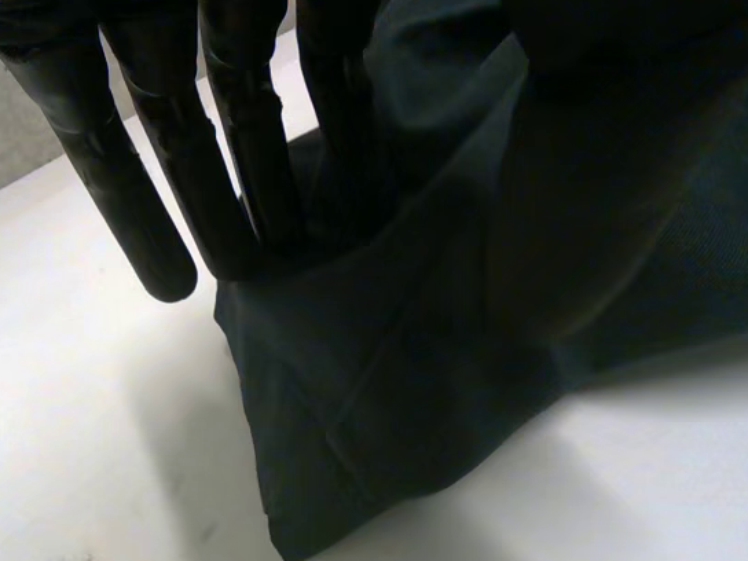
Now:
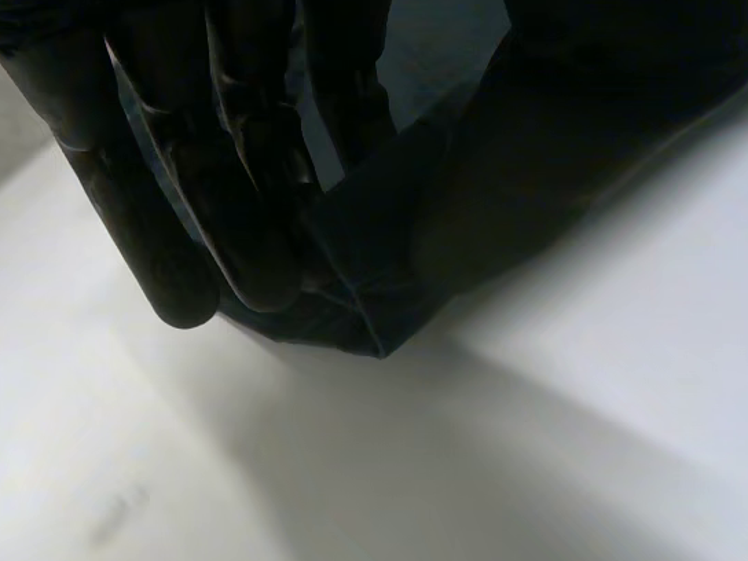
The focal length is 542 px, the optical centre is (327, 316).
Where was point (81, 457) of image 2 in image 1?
[29, 496]
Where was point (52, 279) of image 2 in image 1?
[51, 282]
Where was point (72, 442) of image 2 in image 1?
[24, 475]
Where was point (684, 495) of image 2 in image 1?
out of view
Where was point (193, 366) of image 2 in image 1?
[180, 414]
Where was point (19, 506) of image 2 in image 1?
out of view
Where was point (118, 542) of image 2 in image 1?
out of view
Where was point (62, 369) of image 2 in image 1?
[35, 384]
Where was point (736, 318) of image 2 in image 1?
out of view
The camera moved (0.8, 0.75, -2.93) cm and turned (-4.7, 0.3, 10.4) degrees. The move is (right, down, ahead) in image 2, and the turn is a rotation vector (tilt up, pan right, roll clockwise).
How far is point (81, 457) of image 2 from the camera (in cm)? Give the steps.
Match in image 1: (29, 496)
Lens distortion: small
Without the rotation = (29, 496) rotated by (4.7, -0.3, -10.4) degrees = (66, 498)
Disparity in y = 498 - 457 = 41 px
Pixels from centre = 498 - 316 = 182 px
Depth = (focal length · move down - pixels from centre · move ahead) / disparity = (542 · 0.75 - 182 · (-2.93)) / 41 = (406.5 - (-533.26)) / 41 = 939.76 / 41 = 22.9 cm
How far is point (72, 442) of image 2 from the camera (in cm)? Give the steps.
Match in image 1: (24, 475)
Lens distortion: small
Without the rotation = (24, 475) rotated by (4.7, -0.3, -10.4) degrees = (57, 479)
Disparity in y = 479 - 442 = 37 px
Pixels from centre = 479 - 316 = 163 px
Depth = (focal length · move down - pixels from centre · move ahead) / disparity = (542 · 0.75 - 163 · (-2.93)) / 37 = (406.5 - (-477.59)) / 37 = 884.09 / 37 = 23.9 cm
